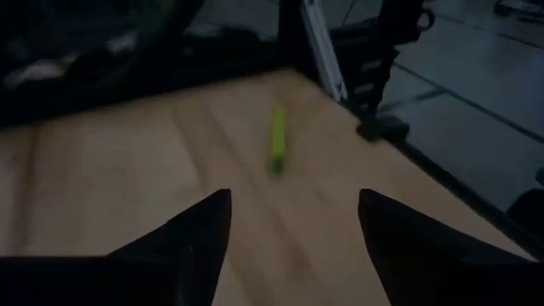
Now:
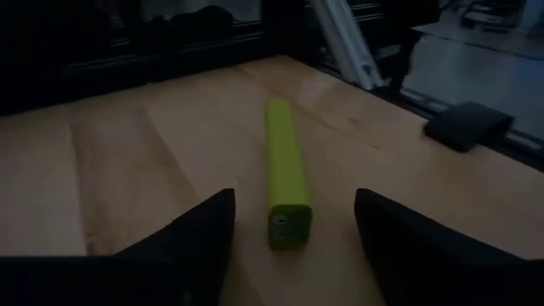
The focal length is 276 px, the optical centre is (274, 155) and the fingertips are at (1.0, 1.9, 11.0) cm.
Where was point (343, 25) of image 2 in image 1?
[325, 51]
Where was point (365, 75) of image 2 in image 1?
[337, 90]
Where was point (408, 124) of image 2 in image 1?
[349, 123]
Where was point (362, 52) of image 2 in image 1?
[336, 72]
